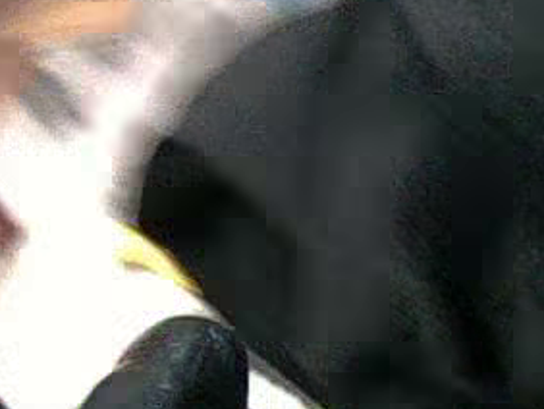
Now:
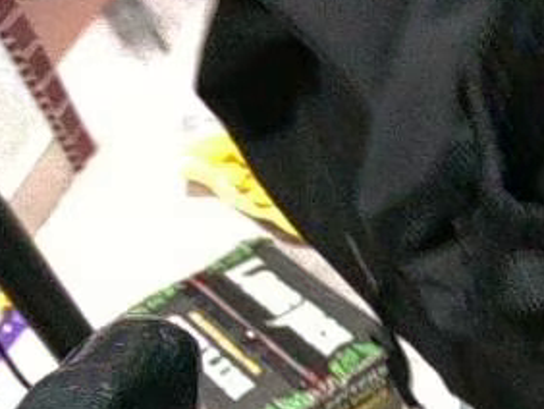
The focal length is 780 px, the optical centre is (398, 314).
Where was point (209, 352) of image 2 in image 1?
out of view
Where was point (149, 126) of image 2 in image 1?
[73, 206]
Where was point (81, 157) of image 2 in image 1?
[5, 246]
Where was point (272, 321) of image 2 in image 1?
hidden
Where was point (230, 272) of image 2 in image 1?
hidden
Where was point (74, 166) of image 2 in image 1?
out of view
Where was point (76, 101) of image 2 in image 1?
out of view
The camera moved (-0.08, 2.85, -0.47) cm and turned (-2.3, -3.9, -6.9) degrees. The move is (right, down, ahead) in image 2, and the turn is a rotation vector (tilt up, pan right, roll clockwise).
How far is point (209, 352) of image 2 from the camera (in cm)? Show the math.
Same point in image 1: out of view, so can't triangulate
Estimated depth ≈ 75.8 cm
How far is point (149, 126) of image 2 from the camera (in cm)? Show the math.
Same point in image 1: (73, 206)
Lens distortion: small
Without the rotation = (73, 206) rotated by (2.3, 3.9, 6.9) degrees = (148, 143)
Shift in y = 143 - 126 = 17 px
Pixels from centre = 143 - 314 = -171 px
Depth = (focal length · move down - pixels from centre · move ahead) / shift = (780 · 2.85 - (-171) · (-0.47)) / 17 = (2223 - 80.37) / 17 = 2142.63 / 17 = 126.0 cm
